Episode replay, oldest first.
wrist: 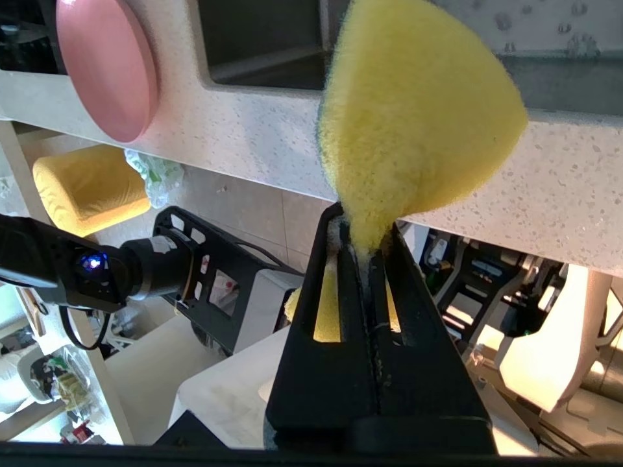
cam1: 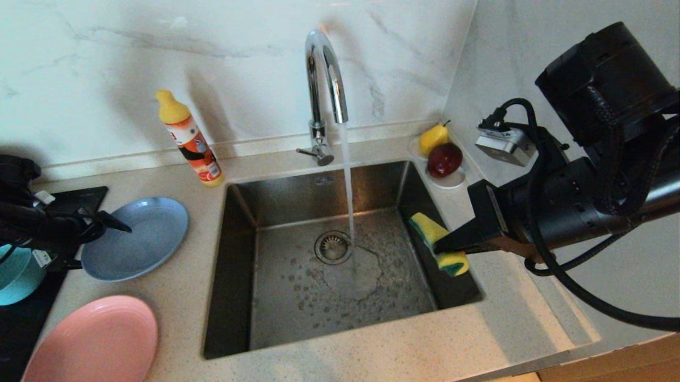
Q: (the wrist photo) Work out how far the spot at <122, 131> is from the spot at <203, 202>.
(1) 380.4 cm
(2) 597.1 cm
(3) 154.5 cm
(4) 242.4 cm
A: (3)
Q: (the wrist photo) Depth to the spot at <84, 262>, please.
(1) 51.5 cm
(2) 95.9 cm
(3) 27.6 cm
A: (1)
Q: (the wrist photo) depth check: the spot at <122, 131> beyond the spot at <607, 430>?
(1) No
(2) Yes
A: (1)
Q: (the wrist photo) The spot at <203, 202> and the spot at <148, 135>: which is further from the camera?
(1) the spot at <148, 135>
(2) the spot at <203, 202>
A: (2)
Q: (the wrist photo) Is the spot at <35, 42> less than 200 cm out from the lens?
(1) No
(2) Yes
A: (2)
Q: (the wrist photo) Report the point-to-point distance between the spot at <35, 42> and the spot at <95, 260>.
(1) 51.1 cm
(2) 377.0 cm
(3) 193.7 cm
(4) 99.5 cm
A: (1)
